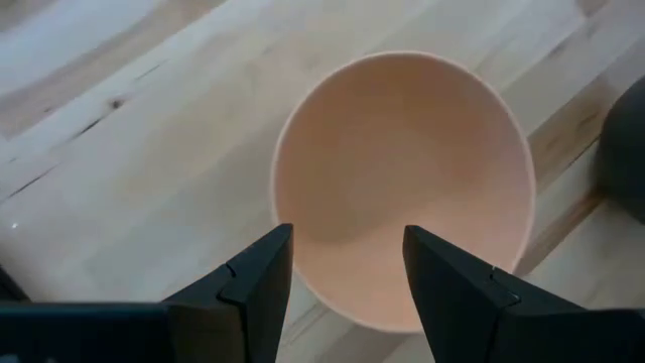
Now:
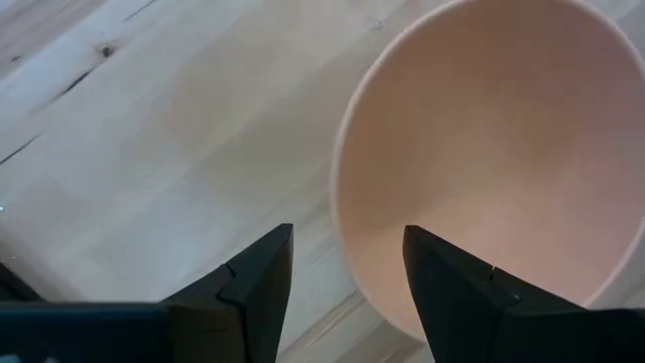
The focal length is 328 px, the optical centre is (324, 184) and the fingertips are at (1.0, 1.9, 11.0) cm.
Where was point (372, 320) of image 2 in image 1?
[339, 327]
